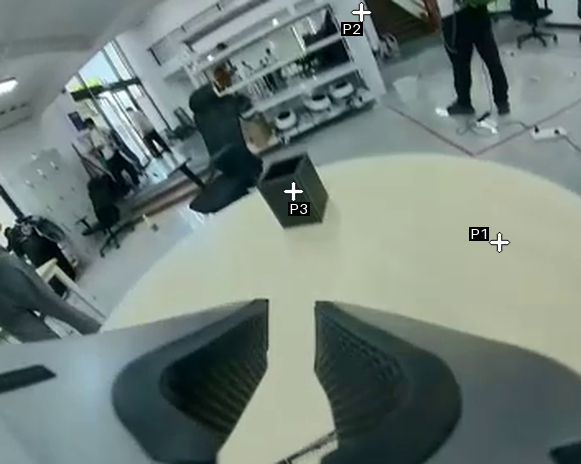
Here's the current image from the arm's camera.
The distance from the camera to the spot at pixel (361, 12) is 342.1 cm.
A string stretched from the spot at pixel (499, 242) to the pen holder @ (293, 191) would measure 33.5 cm.
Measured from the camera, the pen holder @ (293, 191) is 44.5 cm away.
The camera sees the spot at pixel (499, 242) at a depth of 28.8 cm.
